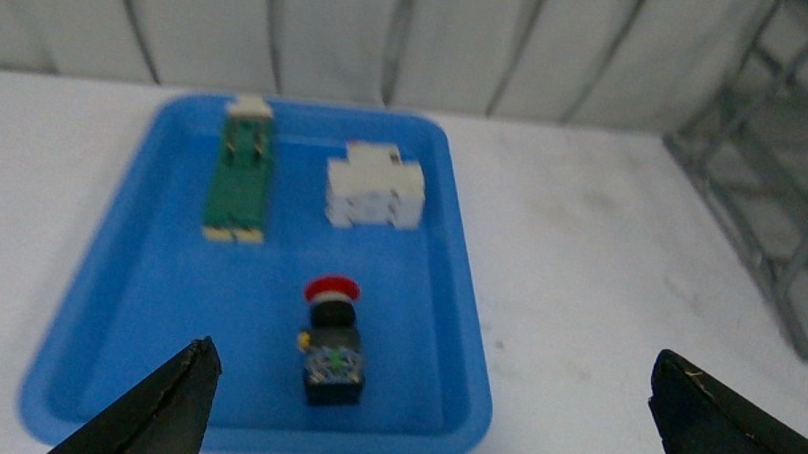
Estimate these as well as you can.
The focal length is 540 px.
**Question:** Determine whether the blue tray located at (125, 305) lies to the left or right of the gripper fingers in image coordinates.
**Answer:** left

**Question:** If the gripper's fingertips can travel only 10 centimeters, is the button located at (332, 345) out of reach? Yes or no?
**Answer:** yes

